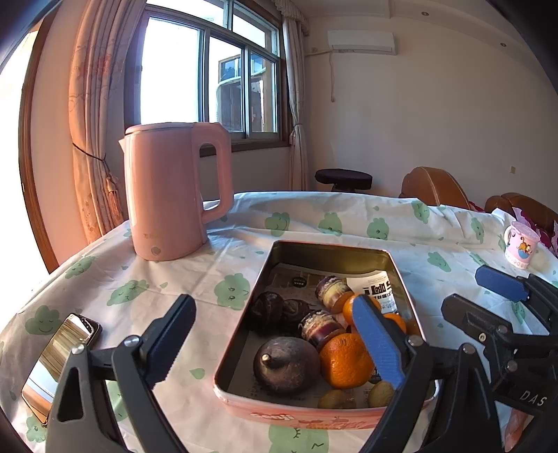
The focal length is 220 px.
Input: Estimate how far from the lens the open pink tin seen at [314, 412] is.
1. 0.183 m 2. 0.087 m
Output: 2
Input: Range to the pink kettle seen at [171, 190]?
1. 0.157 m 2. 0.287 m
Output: 2
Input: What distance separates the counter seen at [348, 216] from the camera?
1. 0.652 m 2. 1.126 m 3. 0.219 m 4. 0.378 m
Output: 4
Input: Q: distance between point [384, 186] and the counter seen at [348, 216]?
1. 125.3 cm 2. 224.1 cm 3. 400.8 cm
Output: 2
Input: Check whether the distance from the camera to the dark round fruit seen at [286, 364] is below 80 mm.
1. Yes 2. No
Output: 2
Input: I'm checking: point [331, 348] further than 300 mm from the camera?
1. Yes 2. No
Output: 2
